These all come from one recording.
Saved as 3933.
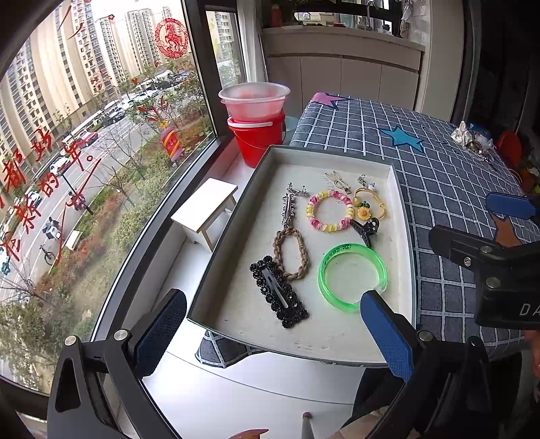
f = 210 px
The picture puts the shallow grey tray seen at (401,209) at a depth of 233 millimetres.
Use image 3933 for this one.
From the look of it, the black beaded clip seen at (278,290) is 206 millimetres from the camera.
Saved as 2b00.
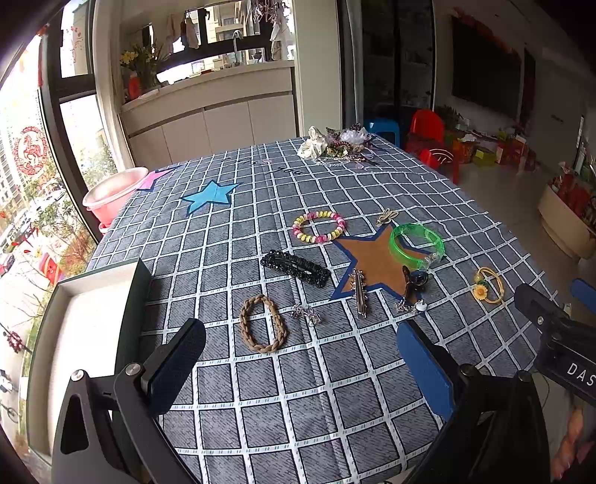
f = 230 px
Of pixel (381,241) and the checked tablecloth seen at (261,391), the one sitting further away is pixel (381,241).
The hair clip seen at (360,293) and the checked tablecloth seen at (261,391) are 134 millimetres apart.
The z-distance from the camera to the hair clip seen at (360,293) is 226 millimetres.
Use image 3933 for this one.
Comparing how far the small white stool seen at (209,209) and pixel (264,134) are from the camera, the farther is pixel (264,134).
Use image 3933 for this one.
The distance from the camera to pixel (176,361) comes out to 625 millimetres.
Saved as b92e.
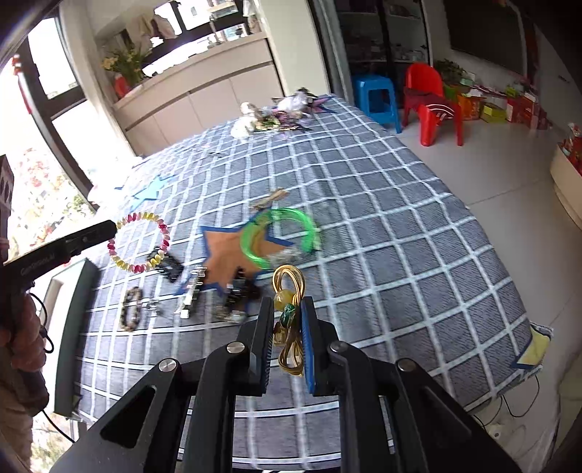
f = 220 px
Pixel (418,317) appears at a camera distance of 155 millimetres.
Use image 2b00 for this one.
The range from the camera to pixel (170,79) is 1270 millimetres.
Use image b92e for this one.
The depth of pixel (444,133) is 1240 millimetres.
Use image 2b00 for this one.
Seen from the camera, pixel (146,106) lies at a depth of 954 millimetres.
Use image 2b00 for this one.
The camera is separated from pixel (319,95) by 1145 millimetres.
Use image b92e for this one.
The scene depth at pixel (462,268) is 165 millimetres.
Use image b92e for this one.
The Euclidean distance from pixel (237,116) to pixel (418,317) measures 1528 millimetres.
